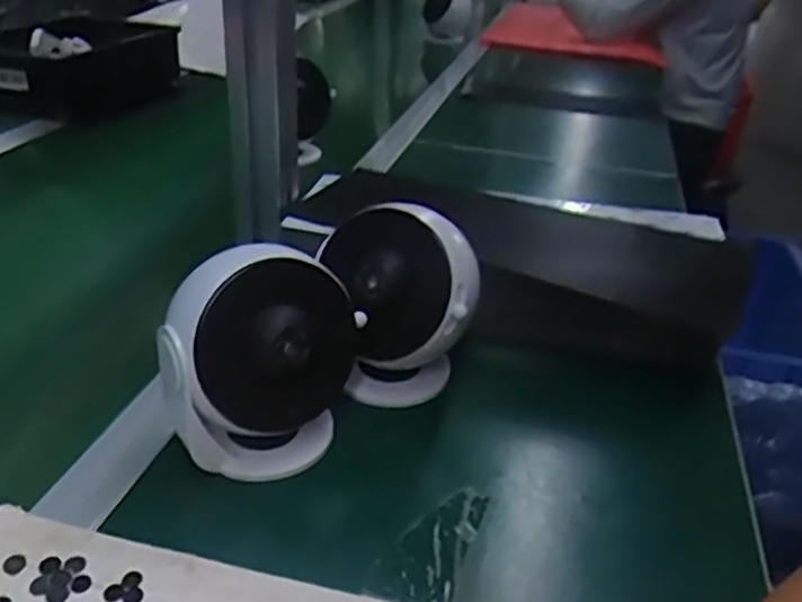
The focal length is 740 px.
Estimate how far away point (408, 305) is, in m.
0.456
